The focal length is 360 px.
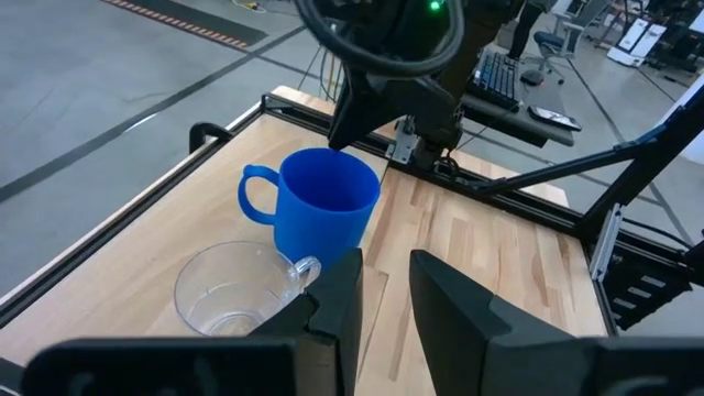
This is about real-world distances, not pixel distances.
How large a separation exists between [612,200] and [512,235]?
0.196 metres

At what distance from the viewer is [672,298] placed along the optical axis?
0.746m

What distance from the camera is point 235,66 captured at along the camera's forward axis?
2686 mm

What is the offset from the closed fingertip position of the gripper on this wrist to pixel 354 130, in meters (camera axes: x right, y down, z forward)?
(-0.010, -0.079, 0.191)

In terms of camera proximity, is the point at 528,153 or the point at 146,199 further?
the point at 528,153

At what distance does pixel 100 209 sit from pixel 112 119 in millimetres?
704

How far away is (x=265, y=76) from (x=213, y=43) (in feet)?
2.054

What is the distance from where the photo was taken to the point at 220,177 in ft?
1.850

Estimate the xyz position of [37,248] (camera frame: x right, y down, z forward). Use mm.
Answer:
(-1166, 170, 1296)

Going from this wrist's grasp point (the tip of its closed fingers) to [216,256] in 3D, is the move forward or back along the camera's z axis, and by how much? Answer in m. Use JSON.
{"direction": "forward", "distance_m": 0.212}

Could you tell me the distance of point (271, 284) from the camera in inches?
12.37

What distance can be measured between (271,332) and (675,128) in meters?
0.742

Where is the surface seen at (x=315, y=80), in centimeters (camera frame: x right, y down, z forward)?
(-31.5, -95.4, 280.8)

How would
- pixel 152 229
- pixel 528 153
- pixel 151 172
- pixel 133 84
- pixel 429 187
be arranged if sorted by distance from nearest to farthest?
pixel 152 229
pixel 429 187
pixel 151 172
pixel 133 84
pixel 528 153

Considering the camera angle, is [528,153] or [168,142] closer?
[168,142]

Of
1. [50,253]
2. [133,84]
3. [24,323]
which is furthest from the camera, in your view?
[133,84]

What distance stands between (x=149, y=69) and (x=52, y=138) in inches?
34.57

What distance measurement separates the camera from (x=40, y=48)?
224.3 centimetres

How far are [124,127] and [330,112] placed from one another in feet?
5.192

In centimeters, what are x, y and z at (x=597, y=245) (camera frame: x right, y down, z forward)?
(47.0, 8.5, 68.3)

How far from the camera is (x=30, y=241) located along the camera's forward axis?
1.308 m

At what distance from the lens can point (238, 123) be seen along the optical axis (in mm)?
725

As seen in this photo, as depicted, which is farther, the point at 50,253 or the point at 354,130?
the point at 50,253

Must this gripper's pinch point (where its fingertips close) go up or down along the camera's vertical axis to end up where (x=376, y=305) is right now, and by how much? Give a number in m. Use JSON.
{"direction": "down", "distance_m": 0.127}

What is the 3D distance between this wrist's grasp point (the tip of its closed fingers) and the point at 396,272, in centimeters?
45.6

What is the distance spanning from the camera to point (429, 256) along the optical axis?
0.317 ft

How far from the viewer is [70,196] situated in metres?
1.495
